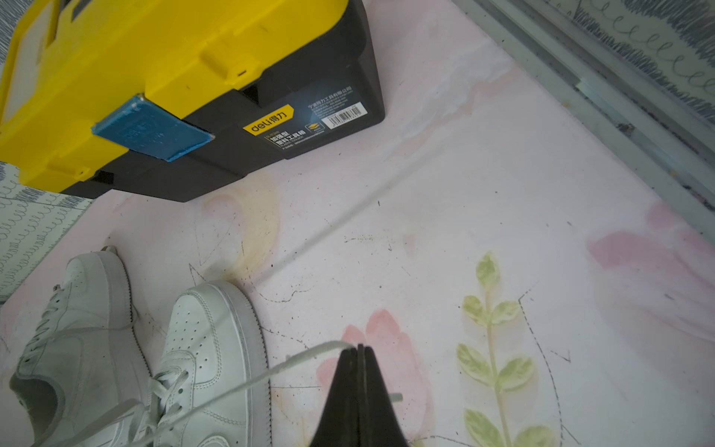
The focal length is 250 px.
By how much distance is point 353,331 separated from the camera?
244 mm

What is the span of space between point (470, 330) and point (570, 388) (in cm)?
6.8

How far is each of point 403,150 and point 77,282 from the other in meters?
0.496

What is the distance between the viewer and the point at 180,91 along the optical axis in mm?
168

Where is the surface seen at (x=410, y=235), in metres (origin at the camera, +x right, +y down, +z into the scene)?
(0.054, 0.015, 0.237)

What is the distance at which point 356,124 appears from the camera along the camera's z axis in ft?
0.846

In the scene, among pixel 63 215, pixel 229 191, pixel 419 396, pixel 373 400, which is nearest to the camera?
pixel 373 400

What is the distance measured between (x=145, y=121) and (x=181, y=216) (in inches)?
9.30

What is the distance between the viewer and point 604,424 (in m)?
0.164

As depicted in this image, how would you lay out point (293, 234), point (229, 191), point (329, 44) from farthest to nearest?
point (229, 191)
point (293, 234)
point (329, 44)

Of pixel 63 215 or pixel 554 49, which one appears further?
pixel 63 215

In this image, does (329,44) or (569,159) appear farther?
(569,159)

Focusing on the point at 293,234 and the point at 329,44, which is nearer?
the point at 329,44

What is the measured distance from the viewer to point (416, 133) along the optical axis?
9.83 inches

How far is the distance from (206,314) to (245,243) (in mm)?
88

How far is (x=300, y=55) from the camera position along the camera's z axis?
156 mm

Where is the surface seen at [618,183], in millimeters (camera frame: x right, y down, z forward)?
(192, -23, 181)

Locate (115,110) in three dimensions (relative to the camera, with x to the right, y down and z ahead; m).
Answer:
(-0.176, -0.074, 0.184)

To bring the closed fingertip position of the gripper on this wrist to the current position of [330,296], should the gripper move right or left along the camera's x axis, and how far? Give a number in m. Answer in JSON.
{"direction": "left", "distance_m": 0.025}

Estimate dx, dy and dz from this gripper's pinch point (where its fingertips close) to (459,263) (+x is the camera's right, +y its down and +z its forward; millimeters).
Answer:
(91, -14, 120)

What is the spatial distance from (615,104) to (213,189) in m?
0.442

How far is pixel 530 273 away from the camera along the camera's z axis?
19.4 centimetres

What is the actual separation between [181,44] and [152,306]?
1.253ft

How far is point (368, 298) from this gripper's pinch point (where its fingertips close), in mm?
151

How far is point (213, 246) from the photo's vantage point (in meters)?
0.346

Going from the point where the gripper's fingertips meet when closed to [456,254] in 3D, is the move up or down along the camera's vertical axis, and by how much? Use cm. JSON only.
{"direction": "up", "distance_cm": 2.1}

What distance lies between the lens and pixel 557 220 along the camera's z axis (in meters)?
0.192
